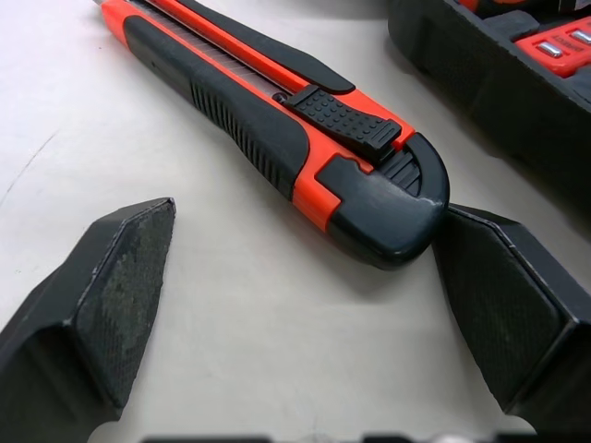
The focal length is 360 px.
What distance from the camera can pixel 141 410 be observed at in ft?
0.257

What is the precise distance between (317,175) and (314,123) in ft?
0.055

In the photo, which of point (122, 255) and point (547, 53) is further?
point (547, 53)

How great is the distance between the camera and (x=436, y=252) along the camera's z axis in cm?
9.6

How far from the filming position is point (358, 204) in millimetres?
82

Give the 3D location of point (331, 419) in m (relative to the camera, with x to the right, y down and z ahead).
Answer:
(0.008, 0.043, 0.078)

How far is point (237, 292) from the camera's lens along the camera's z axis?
0.093m

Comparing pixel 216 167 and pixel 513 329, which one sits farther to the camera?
pixel 216 167

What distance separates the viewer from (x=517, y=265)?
65 millimetres

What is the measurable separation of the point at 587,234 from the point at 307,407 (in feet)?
0.304

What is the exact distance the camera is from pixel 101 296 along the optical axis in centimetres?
6.0

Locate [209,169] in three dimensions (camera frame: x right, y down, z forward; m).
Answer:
(-0.027, -0.017, 0.113)

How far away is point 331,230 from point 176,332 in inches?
1.75

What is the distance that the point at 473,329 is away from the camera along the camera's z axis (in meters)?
0.077

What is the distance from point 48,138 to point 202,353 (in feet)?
0.288

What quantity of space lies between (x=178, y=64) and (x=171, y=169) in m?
0.034

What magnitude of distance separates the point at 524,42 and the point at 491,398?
0.335 feet

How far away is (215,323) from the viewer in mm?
89

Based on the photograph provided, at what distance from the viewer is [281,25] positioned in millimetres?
156

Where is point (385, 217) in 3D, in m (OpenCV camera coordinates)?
(0.020, -0.001, 0.080)

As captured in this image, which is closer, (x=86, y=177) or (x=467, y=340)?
(x=467, y=340)
